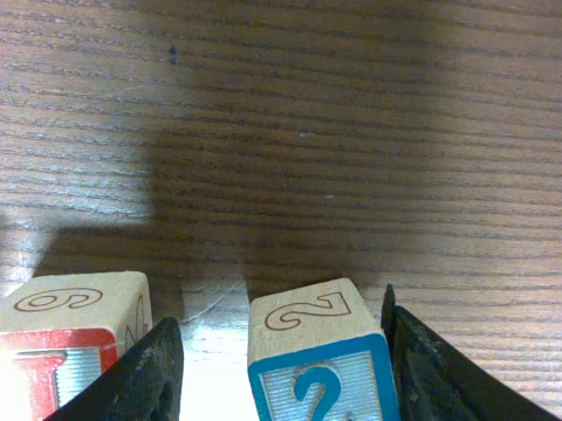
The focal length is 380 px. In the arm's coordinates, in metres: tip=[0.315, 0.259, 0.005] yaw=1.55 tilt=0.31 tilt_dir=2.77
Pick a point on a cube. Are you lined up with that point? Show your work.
Cube: pixel (319, 358)
Where the gripper would land: (274, 348)
Gap right in the picture ≈ 0.007 m
Gap up in the picture ≈ 0.007 m (measured parallel to the ground, though from here the point appears below the landing spot)
Picture right, in the arm's axes = (cos(yaw), sin(yaw)) = (cos(1.55), sin(1.55)) = (0.021, 1.000)
Picture up, in the arm's axes = (-sin(yaw), cos(yaw)) = (-1.000, 0.021)
Move = gap right * picture right + gap up * picture up = 0.007 * (0.021, 1.000) + 0.007 * (-1.000, 0.021) = (-0.007, 0.007) m
New position = tip + move = (0.315, 0.259) + (-0.007, 0.007) = (0.308, 0.266) m
Length of the move = sqrt((-0.007)^2 + 0.007^2) = 0.010 m
Lined up (within 0.02 m)? 0.010 < 0.02, so yes
